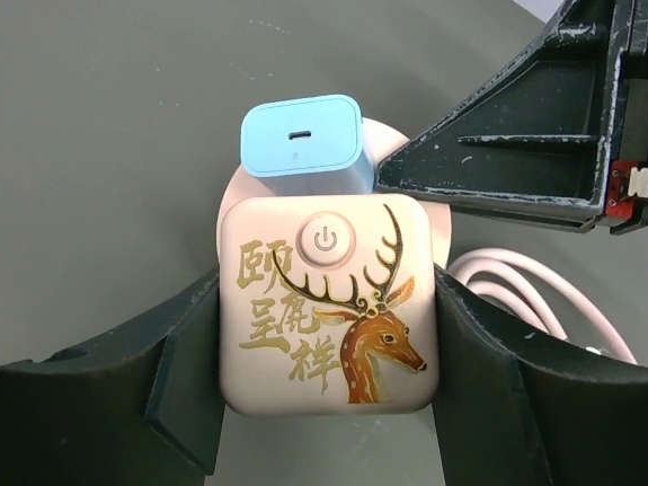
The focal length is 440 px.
the deer-print cube observed depth (millimeters): 105
the deer-print cube_width (millimeters): 53
the deer-print cube located at column 328, row 330 to the light blue plug located at column 301, row 144 straight line (millimeters): 73
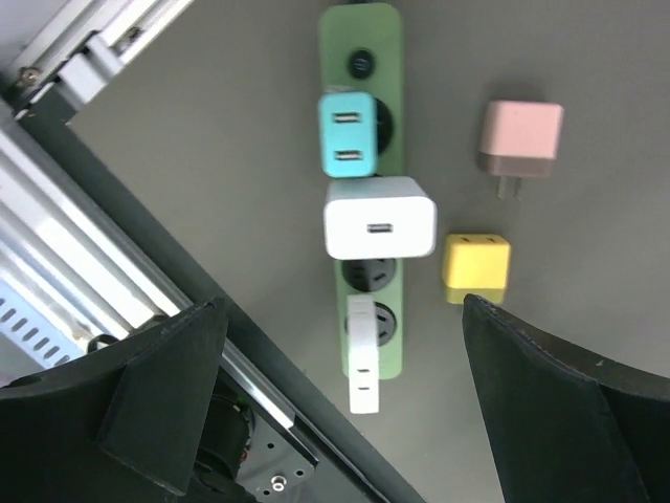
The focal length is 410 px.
the pink square plug located at column 521, row 130 observed depth (millimeters): 244
the blue plug located at column 348, row 114_width (millimeters): 27
the cube located at column 475, row 257 to the blue plug located at column 348, row 114 straight line (millimeters): 136
